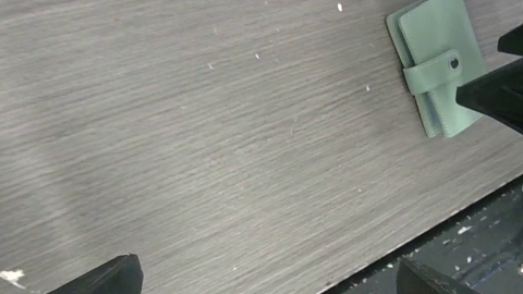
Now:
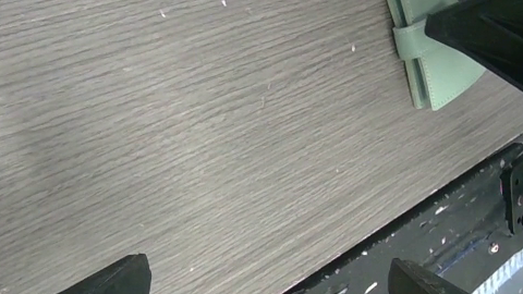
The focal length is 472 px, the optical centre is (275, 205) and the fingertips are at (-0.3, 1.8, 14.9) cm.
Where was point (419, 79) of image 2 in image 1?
[430, 111]
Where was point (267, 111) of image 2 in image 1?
[295, 139]
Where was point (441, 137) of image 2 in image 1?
[458, 163]
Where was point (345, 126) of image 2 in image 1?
[365, 153]
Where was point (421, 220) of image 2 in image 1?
[444, 238]
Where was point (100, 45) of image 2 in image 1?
[165, 89]
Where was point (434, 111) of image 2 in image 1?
[448, 140]
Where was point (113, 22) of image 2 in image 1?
[174, 73]
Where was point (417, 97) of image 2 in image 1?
[429, 126]
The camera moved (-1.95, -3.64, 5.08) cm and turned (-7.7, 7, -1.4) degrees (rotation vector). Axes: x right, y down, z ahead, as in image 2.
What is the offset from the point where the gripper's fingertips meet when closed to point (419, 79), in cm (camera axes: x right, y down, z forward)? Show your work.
Match in image 1: (430, 111)
Lens distortion: small
Without the rotation = (430, 111) rotated by (7.7, -7, 1.4) degrees = (376, 50)
Disparity in x = 376 − 419 = -43 px
Pixels from centre = 376 − 275 = 101 px
Depth = (focal length × move right − pixels from centre × move ahead) / disparity = (472 × (-1.95) − 101 × 5.08) / (-43) = (-920.4 − 513.08) / (-43) = -1433.48 / (-43) = 33.3 cm
Right of the camera = (x − centre x) × depth / focal length = (419 − 275) × 33.3 / 472 = 10.2 cm
Down from the camera = (y − centre y) × depth / focal length = (79 − 205) × 33.3 / 472 = -8.9 cm
Offset = (right, down, depth) − fingertips = (10.2, -8.9, 33.3) − (-0.3, 1.8, 14.9) = (10.5, -10.7, 18.4) cm
Between the fingers? no
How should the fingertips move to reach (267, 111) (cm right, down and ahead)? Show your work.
Match in image 1: (295, 139)
Lens distortion: small
Without the rotation = (295, 139) rotated by (7.7, -7, 1.4) degrees = (239, 72)
Disparity in y = 72 − 111 = -39 px
Pixels from centre = 72 − 205 = -133 px
Depth = (focal length × move down − pixels from centre × move ahead) / disparity = (472 × (-3.64) − (-133) × 5.08) / (-39) = (-1718.08 − (-675.64)) / (-39) = -1042.44 / (-39) = 26.7 cm
Right of the camera = (x − centre x) × depth / focal length = (267 − 275) × 26.7 / 472 = -0.5 cm
Down from the camera = (y − centre y) × depth / focal length = (111 − 205) × 26.7 / 472 = -5.3 cm
Offset = (right, down, depth) − fingertips = (-0.5, -5.3, 26.7) − (-0.3, 1.8, 14.9) = (-0.2, -7.1, 11.8) cm
Between the fingers? no
